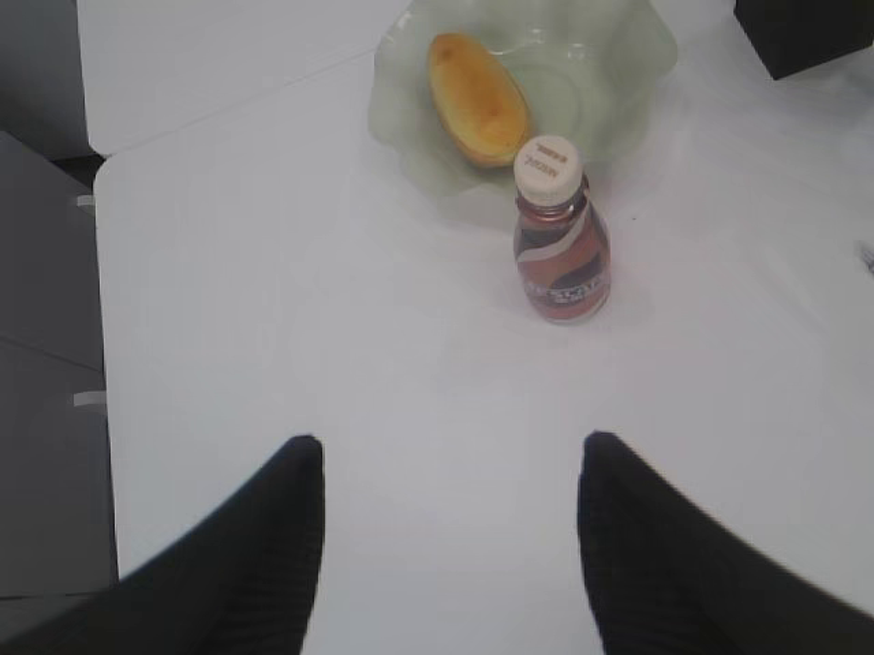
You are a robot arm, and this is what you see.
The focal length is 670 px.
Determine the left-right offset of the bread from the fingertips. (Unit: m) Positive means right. 0.025
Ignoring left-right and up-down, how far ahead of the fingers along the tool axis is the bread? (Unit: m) 0.384
